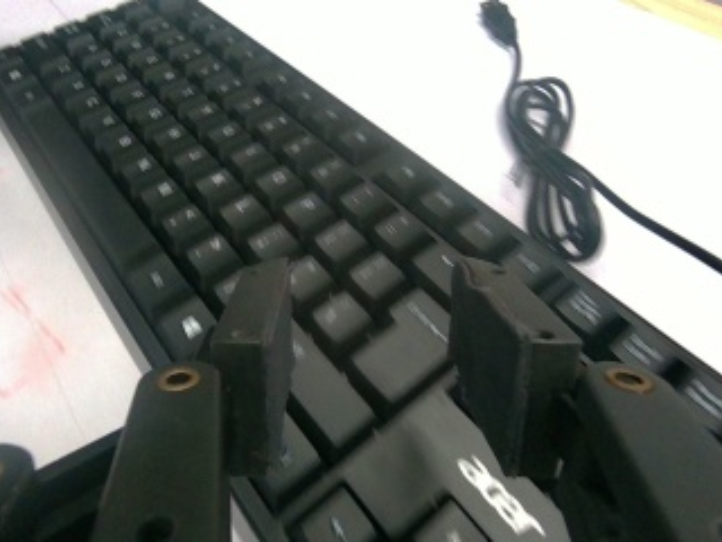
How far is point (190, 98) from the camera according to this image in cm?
22.0

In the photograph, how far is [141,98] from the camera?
0.220 m

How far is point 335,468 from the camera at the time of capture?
0.424 ft

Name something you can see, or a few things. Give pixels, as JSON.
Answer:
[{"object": "brand logo", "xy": [492, 484]}]

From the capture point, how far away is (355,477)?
127 millimetres

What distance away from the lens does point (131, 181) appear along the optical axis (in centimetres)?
18.7

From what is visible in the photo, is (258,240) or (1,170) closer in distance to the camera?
(258,240)

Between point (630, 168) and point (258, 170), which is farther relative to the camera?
point (630, 168)

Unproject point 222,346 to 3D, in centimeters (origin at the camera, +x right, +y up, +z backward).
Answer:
(-2.1, -1.1, -7.1)

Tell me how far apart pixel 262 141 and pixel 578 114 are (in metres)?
0.166

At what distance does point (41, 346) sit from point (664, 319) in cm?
22.3

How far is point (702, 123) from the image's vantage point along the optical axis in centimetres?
26.2

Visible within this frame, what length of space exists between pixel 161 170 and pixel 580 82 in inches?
9.05

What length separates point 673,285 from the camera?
193 mm

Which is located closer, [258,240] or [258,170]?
[258,240]

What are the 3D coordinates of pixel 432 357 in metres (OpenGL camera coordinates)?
(0.020, -0.025, -0.144)

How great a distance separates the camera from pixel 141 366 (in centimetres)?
16.1

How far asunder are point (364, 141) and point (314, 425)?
11.8cm
